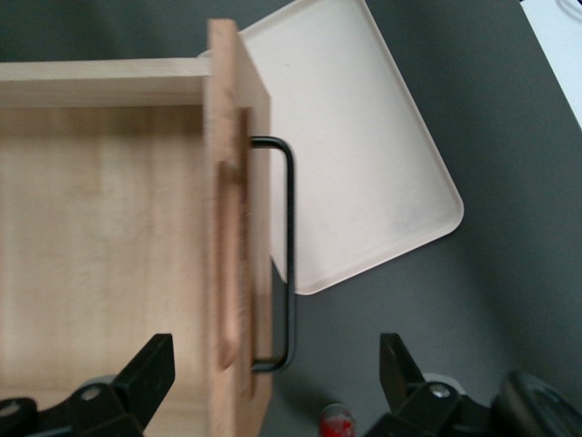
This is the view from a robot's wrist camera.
The TCP, moving up or down in the tool frame to center on the handle at <271, 364>, needs to go 0.065 metres down.
The horizontal offset in the image from the tool tip to the handle at <271, 364> is 0.008 metres left.
Seen from the camera, the handle at <271, 364> lies at a depth of 0.255 metres.
